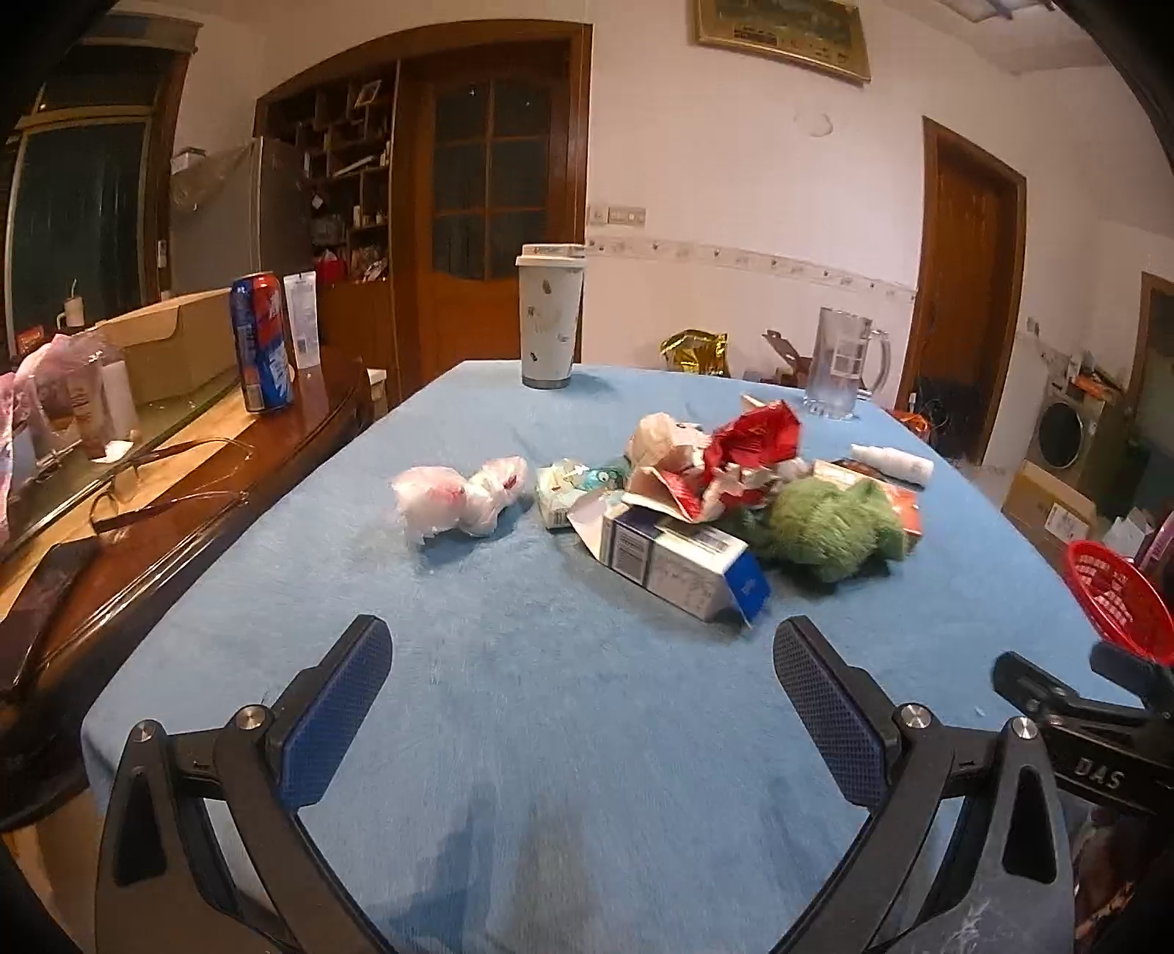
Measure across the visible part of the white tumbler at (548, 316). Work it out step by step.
True size ≈ 7.4 cm
Edge pixels: (519, 316), (578, 316)
Size in pixels = 578 - 519 = 59 px
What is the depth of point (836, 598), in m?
0.243
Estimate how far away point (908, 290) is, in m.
1.853
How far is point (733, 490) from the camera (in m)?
0.231
